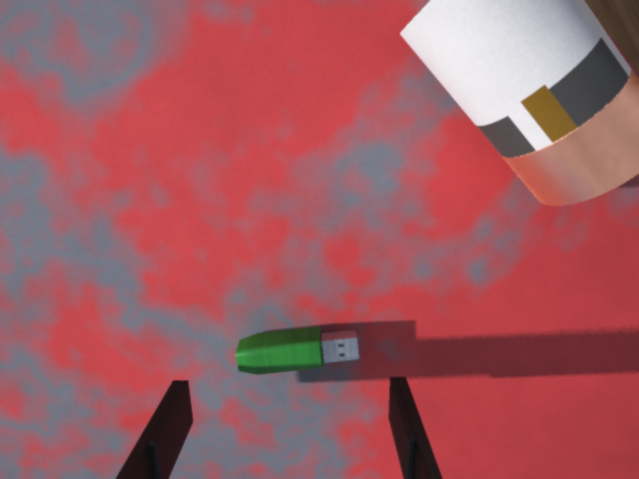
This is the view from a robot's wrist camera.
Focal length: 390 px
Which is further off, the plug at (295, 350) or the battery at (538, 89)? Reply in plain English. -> The plug, it's more distant.
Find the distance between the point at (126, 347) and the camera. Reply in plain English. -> I'd say 13.5 cm.
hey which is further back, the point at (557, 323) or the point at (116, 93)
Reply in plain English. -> I think the point at (557, 323).
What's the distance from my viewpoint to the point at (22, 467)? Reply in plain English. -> Depth: 14.9 cm.
